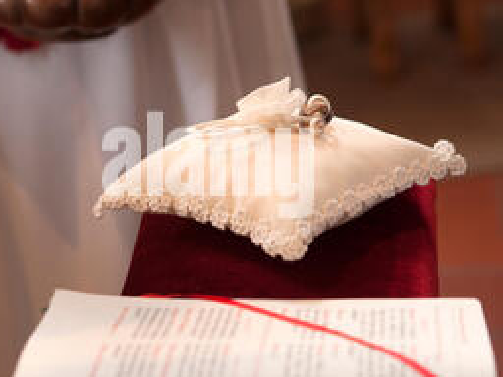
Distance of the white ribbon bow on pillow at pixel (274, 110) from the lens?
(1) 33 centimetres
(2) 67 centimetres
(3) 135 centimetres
3
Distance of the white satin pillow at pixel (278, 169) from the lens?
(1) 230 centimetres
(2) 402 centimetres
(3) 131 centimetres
3
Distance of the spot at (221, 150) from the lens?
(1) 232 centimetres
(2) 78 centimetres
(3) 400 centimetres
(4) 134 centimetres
4
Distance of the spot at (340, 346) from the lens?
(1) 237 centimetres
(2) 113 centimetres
2
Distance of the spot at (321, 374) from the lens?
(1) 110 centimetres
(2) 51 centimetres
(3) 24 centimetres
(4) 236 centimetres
1
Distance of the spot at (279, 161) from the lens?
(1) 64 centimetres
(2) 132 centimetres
2
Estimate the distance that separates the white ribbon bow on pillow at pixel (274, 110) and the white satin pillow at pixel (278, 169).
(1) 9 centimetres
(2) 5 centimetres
2
